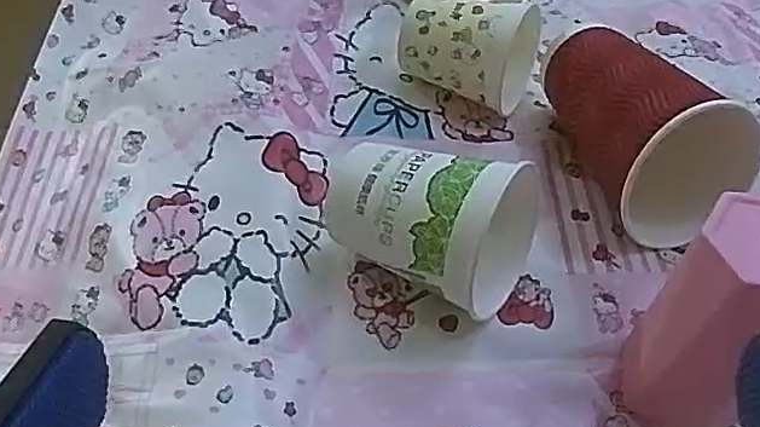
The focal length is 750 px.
Does dragging the red cup seen at column 645, row 126 leftward take it away from the middle of the image? Return JSON. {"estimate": "no"}
Sliding a ruler held flat across the picture from its top edge downward, which of the leaf-print cup seen at column 470, row 50 or the green-print paper cup seen at column 434, row 225 does the ruler reach first? Return JSON. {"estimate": "the leaf-print cup"}
If the pink faceted cup seen at column 715, row 318 should be pushed toward the green-print paper cup seen at column 434, row 225, do the fingers go on its left or right side in the camera image? Return JSON. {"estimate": "right"}
Where should a robot be, left or right of the red cup seen at column 645, row 126, to pull it away from the side edge of the picture it's nearest? Return JSON. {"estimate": "left"}
After swapping the pink faceted cup seen at column 715, row 318 with the green-print paper cup seen at column 434, row 225, is the pink faceted cup seen at column 715, row 318 on the right or left side of the green-print paper cup seen at column 434, row 225, as seen by the camera? Return JSON. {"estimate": "left"}
